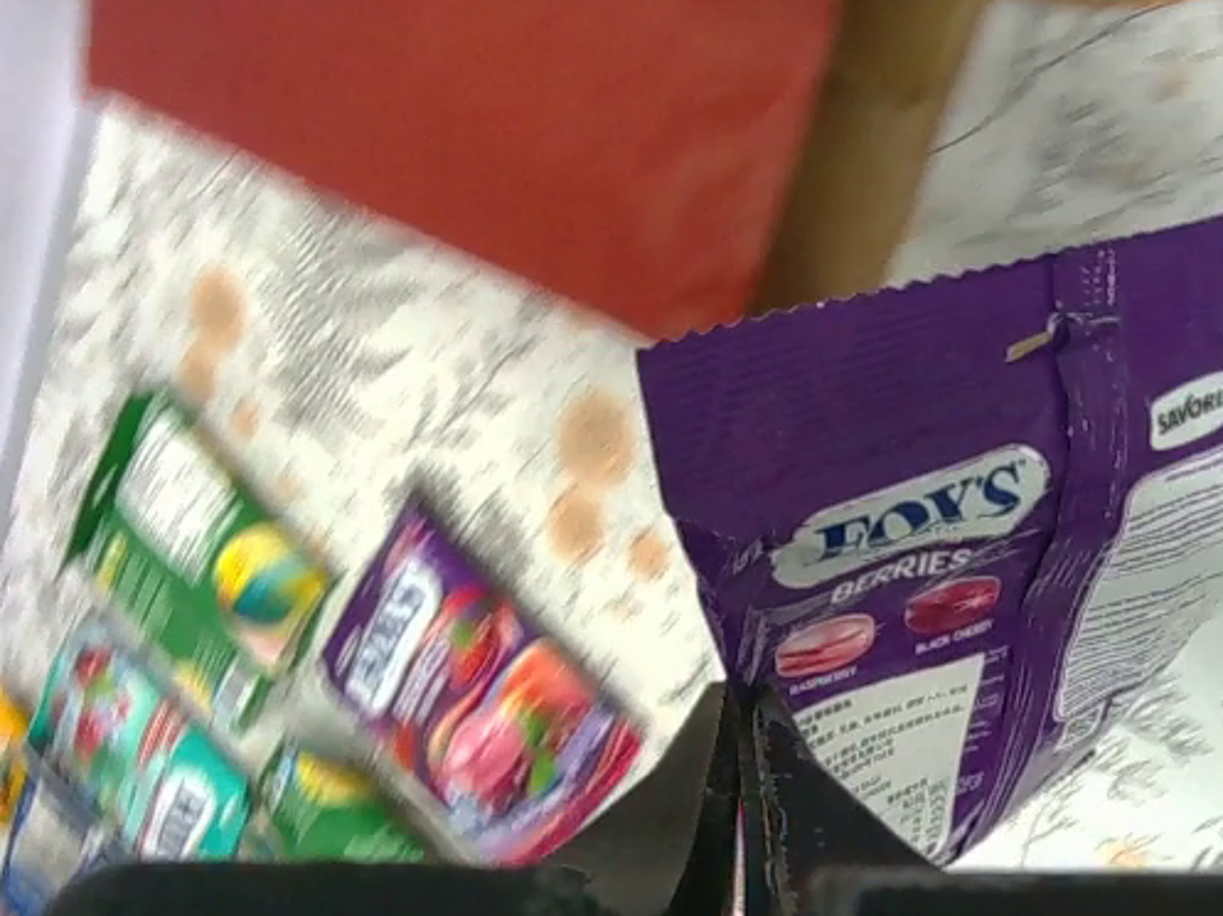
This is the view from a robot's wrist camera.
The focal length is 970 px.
To pick up the green packet at (205, 572), how wide is it across? Answer: roughly 157 mm
what is distance of the green packet at (205, 572) to the camera Answer: Approximately 510 mm.
Out of the purple pkt at (965, 503) and the purple packet at (468, 695), which is closer in? Answer: The purple pkt is nearer.
Give an estimate of the distance between the purple pkt at (965, 503) and the purple packet at (468, 695). Answer: Estimated: 366 mm.
